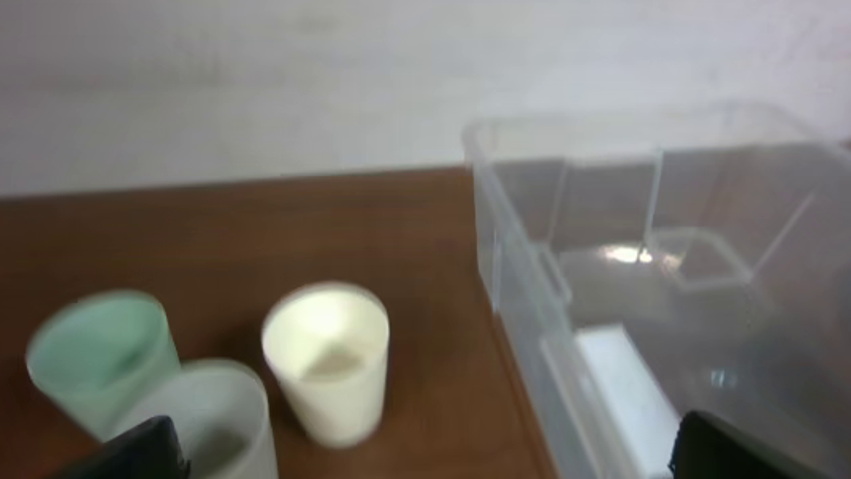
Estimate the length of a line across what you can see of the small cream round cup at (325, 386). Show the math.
Actual span ≈ 10.6 cm
Endpoints: (325, 283), (325, 444)
Apparent span = 444 - 283 = 161 px
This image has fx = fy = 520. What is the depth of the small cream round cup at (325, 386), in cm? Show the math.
Depth = focal length · actual span / apparent span = 520 · 10.6 / 161 = 34.2 cm
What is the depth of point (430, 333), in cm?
42.5
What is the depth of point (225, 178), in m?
0.610
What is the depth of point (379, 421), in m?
0.358
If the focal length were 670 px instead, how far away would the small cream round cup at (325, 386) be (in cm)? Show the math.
Depth = focal length · actual span / apparent span = 670 · 10.6 / 161 = 44.1 cm
